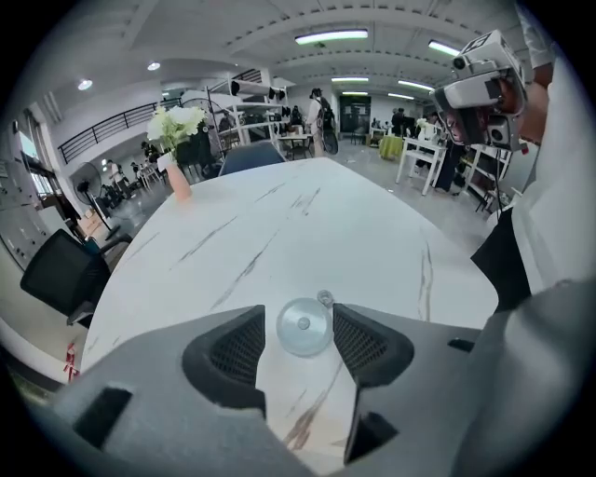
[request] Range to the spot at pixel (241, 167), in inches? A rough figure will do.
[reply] 30 inches
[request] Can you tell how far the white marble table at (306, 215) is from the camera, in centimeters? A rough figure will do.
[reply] 26 centimeters
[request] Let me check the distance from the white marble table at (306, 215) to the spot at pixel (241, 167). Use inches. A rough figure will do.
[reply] 28 inches
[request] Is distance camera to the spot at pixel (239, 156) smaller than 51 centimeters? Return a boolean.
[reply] False
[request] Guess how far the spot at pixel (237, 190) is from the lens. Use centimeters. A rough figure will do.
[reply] 39 centimeters
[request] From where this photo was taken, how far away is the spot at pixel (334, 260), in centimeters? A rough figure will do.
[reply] 18 centimeters
